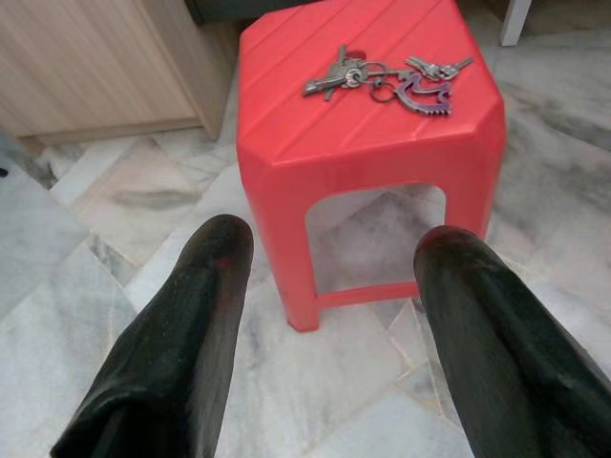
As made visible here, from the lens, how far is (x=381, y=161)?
0.371 meters

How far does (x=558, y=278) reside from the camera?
0.710 m

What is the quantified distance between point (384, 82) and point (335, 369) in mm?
505

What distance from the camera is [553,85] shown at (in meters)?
0.928

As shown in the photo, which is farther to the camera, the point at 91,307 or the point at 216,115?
the point at 216,115

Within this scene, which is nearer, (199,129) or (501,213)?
(501,213)

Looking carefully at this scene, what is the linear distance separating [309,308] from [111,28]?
2.201ft

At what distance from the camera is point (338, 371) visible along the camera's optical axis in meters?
0.696

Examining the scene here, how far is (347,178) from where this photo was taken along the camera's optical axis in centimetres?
38.6

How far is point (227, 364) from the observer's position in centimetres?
8.5

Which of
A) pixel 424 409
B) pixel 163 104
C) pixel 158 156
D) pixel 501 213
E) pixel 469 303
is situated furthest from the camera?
pixel 158 156

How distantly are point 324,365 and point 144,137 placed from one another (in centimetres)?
79.7

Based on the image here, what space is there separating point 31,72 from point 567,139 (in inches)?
47.43

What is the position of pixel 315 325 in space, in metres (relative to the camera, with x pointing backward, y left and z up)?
(-0.714, -0.011, -0.181)

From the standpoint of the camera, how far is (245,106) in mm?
425

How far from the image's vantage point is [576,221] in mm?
761

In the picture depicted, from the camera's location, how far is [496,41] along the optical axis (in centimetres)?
103.0

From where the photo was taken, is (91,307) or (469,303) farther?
(91,307)

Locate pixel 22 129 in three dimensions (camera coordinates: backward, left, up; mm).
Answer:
(-1029, 763, 260)

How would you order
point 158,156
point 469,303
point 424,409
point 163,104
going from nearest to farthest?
point 469,303 < point 424,409 < point 163,104 < point 158,156

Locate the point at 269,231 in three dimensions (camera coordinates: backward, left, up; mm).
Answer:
(-462, 47, -5)

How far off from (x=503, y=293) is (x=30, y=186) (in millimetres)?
1298

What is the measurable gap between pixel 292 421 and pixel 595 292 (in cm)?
57.8
